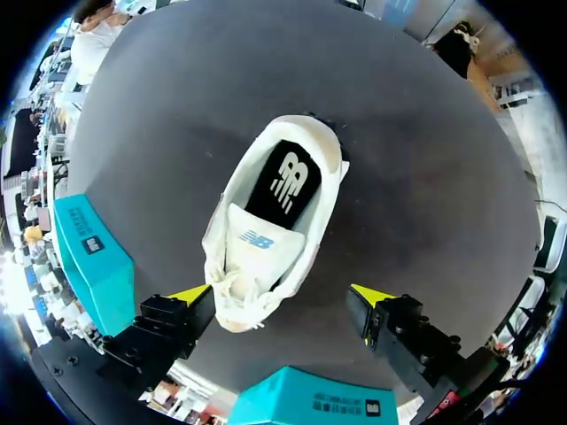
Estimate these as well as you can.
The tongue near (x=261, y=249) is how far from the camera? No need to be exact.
0.14 m
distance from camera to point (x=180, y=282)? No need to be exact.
0.30 m
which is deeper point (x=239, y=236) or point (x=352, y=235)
Point (x=352, y=235)
